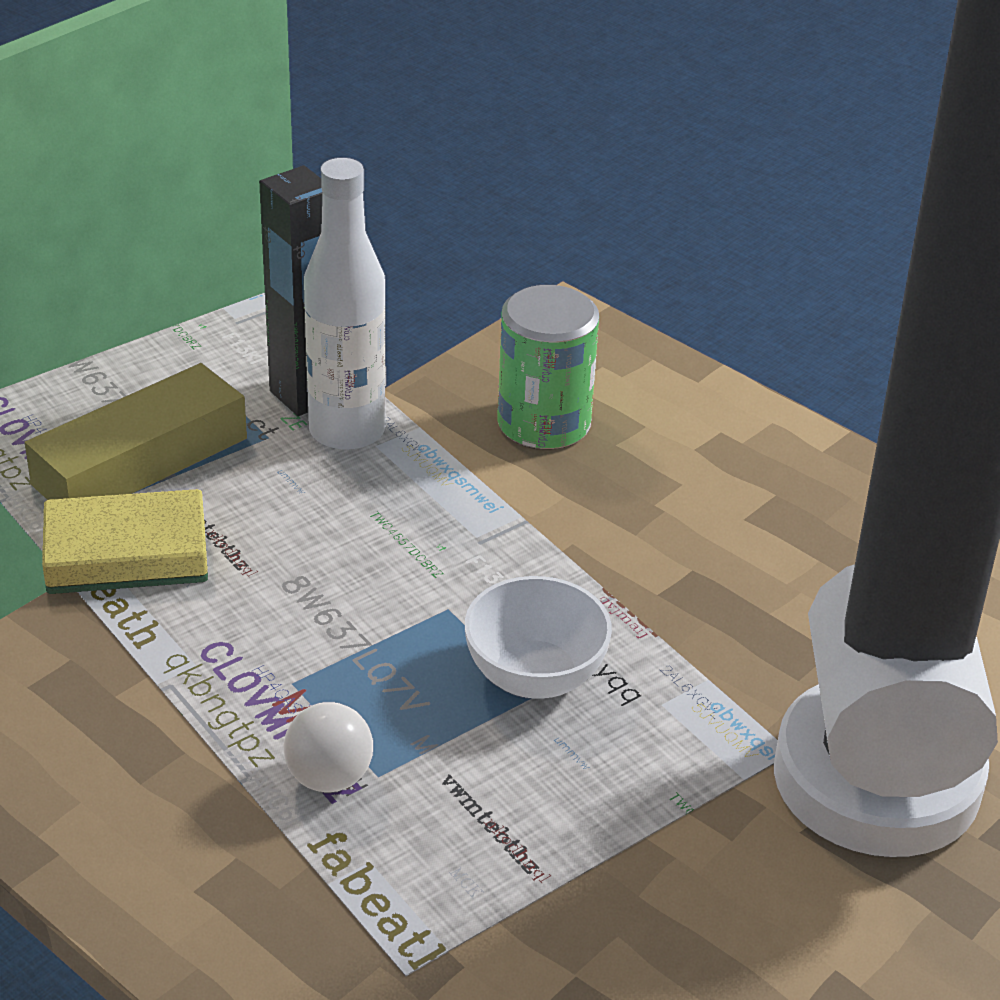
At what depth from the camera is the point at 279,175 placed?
1.50m

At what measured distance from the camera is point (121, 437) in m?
1.50

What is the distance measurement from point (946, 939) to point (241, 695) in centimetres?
48.2

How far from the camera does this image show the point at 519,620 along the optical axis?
139.7 centimetres

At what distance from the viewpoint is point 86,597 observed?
4.668 ft

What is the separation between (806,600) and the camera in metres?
1.45

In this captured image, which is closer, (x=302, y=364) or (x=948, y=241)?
(x=948, y=241)

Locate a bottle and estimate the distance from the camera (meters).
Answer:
(345, 318), 1.485 meters

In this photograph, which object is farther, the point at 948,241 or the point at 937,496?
the point at 937,496

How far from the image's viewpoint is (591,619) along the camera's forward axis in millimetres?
1379

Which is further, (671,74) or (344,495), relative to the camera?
(671,74)

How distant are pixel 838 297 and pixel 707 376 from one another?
1.25 m

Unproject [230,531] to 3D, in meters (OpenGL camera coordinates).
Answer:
(-0.198, -0.023, -1.483)

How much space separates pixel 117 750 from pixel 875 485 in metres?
0.52

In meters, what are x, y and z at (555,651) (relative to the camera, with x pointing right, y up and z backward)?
(0.038, -0.104, -1.390)

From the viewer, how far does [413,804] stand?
1.28m

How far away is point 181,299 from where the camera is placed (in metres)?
1.93

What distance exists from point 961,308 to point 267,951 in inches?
21.50

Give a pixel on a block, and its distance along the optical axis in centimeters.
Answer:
(138,437), 149.9 centimeters
